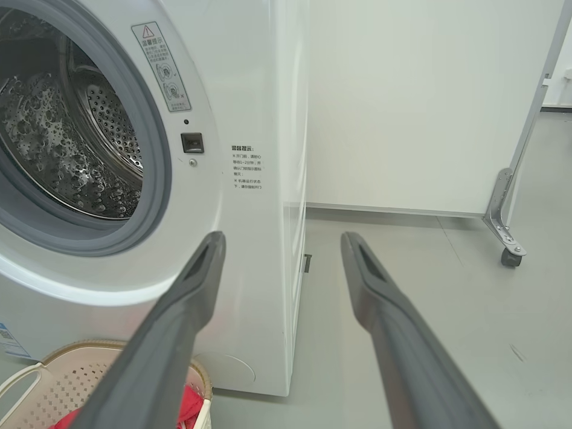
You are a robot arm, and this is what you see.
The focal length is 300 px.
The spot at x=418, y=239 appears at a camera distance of 94.0 cm.
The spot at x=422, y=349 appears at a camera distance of 6.5 cm.
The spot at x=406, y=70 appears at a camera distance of 75.4 cm.
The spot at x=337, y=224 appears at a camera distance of 101.2 cm.
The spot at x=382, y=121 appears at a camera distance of 82.9 cm.
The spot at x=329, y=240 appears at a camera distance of 93.7 cm.
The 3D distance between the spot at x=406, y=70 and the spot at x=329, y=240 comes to 50.6 cm.
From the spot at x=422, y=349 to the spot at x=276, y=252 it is 27.2 cm.
